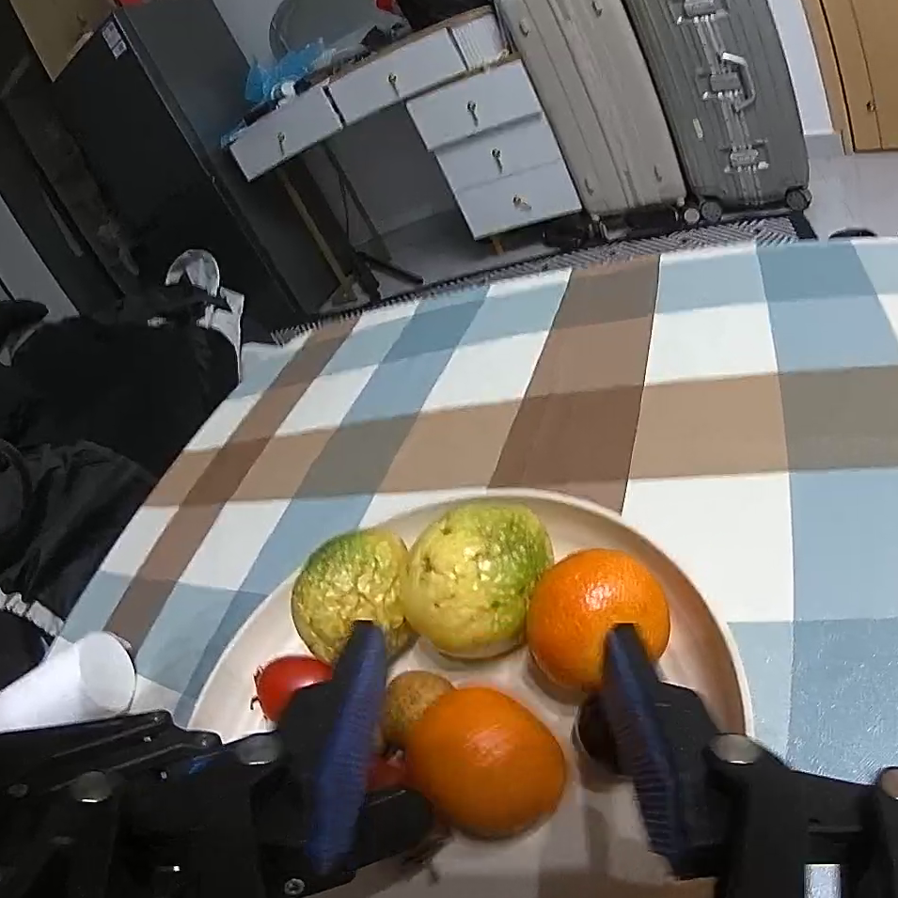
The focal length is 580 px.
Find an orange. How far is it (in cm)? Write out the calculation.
Position in the image: (590, 593)
Edges: (530, 648), (659, 584)
Size in pixels = sqrt((659 - 530)**2 + (648 - 584)**2) = 144 px
True size ~ 3.9 cm
Depth = focal length * true size / size in pixels = 580 * 3.9 / 144 = 15.7 cm
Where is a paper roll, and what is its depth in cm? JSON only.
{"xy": [83, 682], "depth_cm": 22.4}
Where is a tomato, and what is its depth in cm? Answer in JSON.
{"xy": [287, 673], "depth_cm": 18.7}
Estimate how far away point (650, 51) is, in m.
1.040
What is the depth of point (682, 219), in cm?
135.5
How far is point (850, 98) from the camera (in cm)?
126.3
